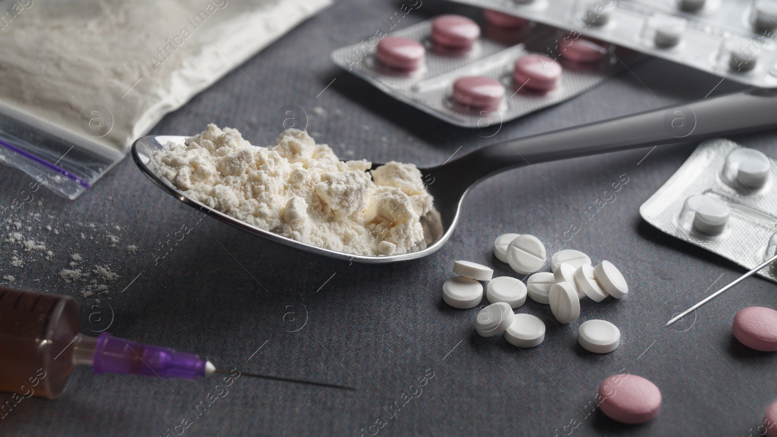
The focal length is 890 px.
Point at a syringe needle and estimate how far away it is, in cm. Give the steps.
Location: (289, 379)
Opposite edges: (216, 370), (354, 389)
Span in pixels = √((354 - 216)² + (389 - 370)²) = 139 px
Physical span ≈ 2.2 cm
Depth = focal length · physical span / span in pixels = 890 · 2.2 / 139 = 14.1 cm
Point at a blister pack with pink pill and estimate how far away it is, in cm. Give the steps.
Location: (481, 67)
Opposite edges: (332, 58), (642, 58)
Span in pixels = 642 - 332 = 310 px
Physical span ≈ 7.4 cm
Depth = focal length · physical span / span in pixels = 890 · 7.4 / 310 = 21.2 cm
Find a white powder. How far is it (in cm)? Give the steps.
Location: (302, 190)
Opposite edges: (155, 155), (419, 220)
Span in pixels = √((419 - 155)² + (220 - 155)²) = 272 px
Physical span ≈ 4.6 cm
Depth = focal length · physical span / span in pixels = 890 · 4.6 / 272 = 15.1 cm
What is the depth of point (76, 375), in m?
0.138
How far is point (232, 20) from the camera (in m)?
0.215
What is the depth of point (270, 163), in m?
0.151
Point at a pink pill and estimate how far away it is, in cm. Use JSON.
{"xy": [629, 399], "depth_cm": 13.5}
